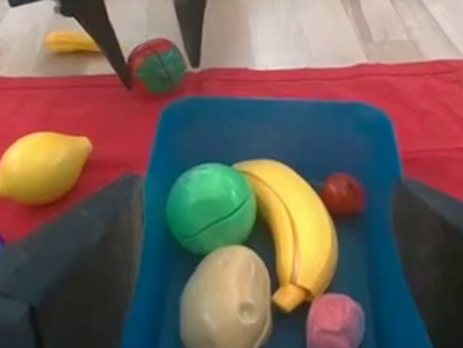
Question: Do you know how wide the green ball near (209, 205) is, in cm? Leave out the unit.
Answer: 5

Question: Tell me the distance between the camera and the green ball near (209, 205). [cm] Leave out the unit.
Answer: 26

